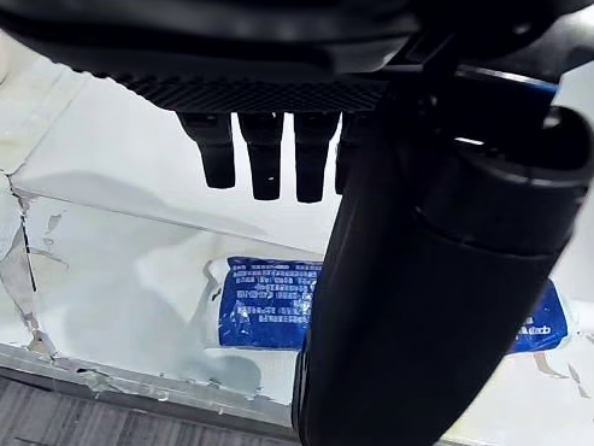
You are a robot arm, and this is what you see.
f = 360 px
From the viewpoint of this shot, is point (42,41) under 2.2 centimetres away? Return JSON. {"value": false}
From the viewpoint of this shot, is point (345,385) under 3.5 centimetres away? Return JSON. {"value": false}
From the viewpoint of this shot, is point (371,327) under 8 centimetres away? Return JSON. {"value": true}
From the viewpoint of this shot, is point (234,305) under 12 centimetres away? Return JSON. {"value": false}
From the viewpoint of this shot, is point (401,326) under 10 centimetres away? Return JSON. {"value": true}
